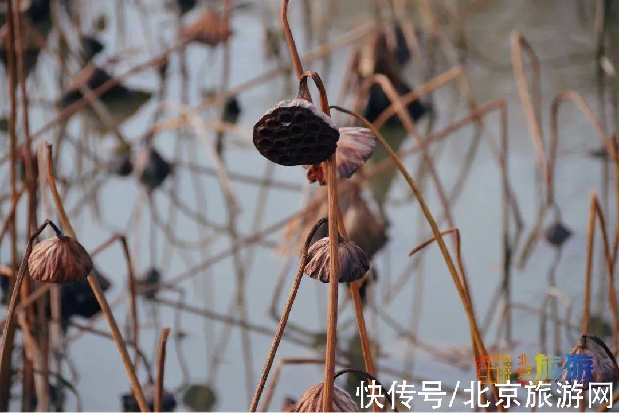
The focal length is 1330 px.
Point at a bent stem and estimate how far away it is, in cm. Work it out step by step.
Position in the image: (435, 232)
Endpoints: (336, 106), (502, 408)
Apparent span = √((502 − 336)² + (408 − 106)²) = 345 px
Actual span ≈ 40.0 cm
Depth = focal length × actual span / apparent span = 1330 × 40.0 / 345 = 154.2 cm
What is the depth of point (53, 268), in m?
1.372
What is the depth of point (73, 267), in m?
1.377
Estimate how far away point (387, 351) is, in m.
2.250
